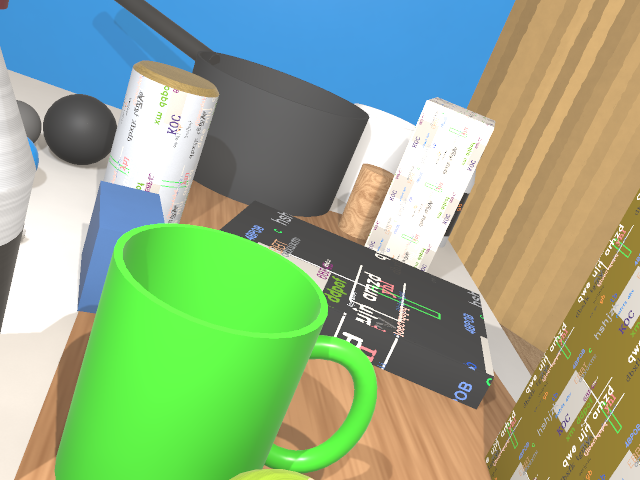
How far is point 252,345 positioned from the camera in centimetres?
21.0

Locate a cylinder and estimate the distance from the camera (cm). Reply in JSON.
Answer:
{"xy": [365, 201], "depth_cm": 65.9}

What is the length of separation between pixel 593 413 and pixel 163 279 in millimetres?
207

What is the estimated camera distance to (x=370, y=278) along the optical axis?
0.503 meters

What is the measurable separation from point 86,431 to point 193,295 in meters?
0.078

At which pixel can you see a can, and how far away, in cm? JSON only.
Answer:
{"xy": [162, 133], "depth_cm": 45.8}

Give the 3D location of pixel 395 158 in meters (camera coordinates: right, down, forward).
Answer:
(0.092, -0.099, 0.762)

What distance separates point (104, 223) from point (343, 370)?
0.582ft

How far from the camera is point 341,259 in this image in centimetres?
51.8

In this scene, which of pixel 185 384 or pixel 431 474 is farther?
pixel 431 474

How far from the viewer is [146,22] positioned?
745 millimetres

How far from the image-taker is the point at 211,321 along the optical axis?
0.296 metres

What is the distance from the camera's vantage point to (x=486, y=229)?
10.152 ft

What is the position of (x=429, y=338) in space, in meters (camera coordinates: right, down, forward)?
(0.077, 0.069, 0.440)

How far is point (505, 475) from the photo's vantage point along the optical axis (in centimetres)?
34.8

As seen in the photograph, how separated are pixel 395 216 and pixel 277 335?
381 millimetres

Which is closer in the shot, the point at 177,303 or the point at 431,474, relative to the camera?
the point at 177,303

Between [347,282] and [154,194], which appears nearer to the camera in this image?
[154,194]

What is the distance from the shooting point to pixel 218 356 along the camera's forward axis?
209 mm
